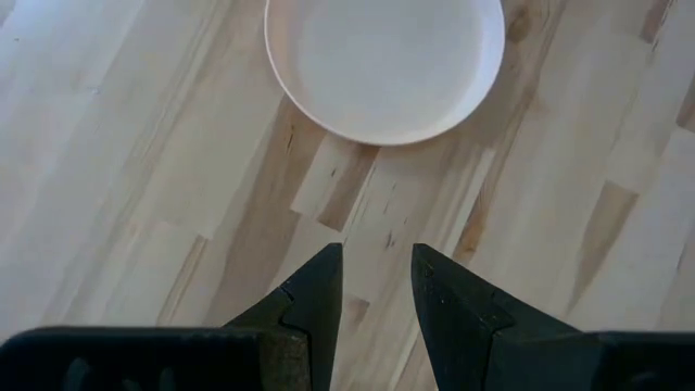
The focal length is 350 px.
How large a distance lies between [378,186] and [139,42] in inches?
8.80

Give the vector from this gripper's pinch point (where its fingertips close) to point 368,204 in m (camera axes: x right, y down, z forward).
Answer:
(0.005, -0.014, 0.170)

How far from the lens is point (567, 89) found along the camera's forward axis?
0.295 metres

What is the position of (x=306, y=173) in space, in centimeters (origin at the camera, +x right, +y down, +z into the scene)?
(-3.4, -2.0, 27.9)

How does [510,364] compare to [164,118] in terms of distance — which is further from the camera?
[164,118]

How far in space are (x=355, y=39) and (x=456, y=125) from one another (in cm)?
10.9

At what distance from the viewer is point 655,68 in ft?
0.986

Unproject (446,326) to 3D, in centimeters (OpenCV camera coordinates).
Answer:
(2.2, 2.8, 7.8)

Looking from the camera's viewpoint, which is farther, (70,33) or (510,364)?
(70,33)

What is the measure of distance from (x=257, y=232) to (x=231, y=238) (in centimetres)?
2.0

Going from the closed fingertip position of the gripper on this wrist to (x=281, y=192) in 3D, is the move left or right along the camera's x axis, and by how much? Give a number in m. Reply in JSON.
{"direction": "left", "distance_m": 0.063}

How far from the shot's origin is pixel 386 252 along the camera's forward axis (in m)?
0.278

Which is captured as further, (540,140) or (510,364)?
(540,140)

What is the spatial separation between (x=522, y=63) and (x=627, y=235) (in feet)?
0.549

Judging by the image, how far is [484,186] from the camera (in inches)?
11.25

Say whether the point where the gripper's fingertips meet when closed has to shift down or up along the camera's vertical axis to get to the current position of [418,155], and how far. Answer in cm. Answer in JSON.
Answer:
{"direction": "up", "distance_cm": 5.4}

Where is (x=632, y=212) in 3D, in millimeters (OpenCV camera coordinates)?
(236, 12, 290)

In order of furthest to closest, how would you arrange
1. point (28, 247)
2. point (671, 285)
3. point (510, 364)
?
point (671, 285), point (28, 247), point (510, 364)

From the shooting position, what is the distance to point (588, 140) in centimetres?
29.3

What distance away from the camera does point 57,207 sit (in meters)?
0.267

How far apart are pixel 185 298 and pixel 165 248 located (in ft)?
0.135

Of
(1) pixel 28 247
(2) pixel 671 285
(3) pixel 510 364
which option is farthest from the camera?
(2) pixel 671 285

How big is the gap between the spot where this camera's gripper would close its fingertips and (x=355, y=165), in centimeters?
17.8

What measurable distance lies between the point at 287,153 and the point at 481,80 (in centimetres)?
16.6

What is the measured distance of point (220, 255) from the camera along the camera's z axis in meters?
0.271

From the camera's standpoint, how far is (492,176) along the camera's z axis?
28.7 centimetres

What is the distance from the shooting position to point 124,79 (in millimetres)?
277
